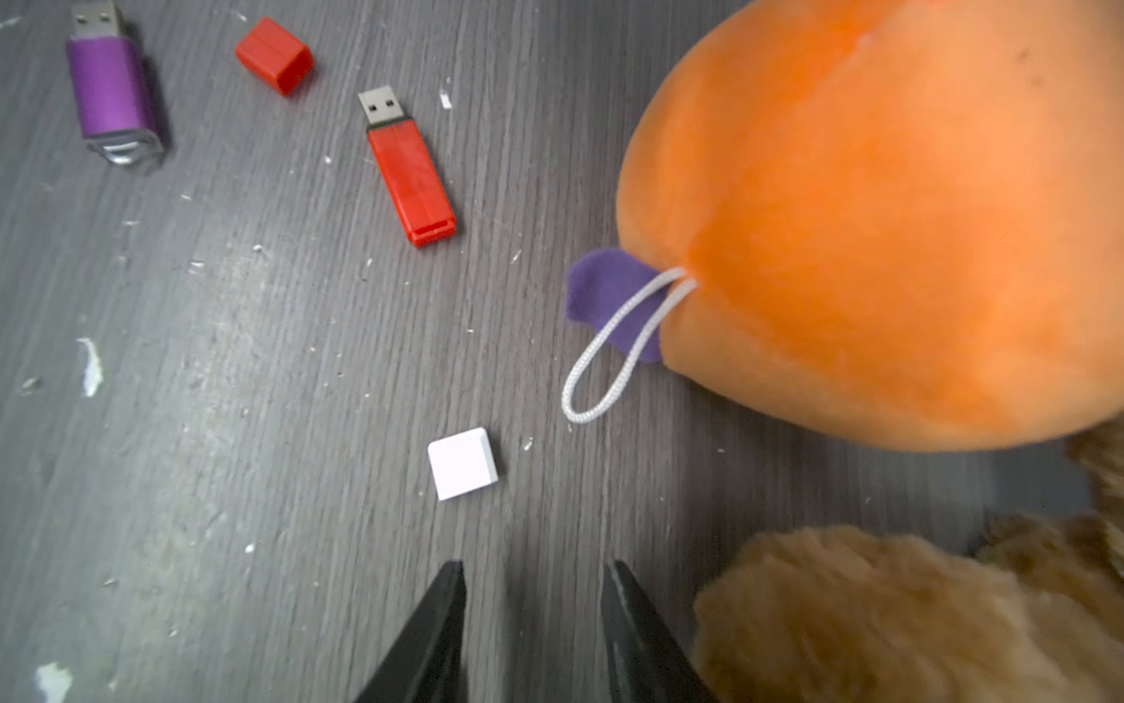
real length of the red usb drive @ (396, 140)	2.2 inches.
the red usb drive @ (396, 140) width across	0.7 inches.
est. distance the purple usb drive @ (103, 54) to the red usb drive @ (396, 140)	3.5 inches.
